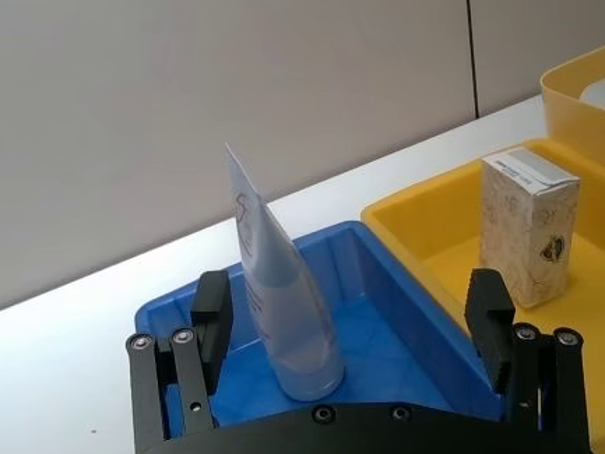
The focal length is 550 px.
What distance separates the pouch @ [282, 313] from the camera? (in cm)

28.1 centimeters

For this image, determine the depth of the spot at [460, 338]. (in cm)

27.6 centimeters

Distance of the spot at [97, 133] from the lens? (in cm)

46.7 centimeters

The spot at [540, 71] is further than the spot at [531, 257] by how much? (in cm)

33.4 centimeters

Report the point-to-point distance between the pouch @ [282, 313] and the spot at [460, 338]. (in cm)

9.1 centimeters

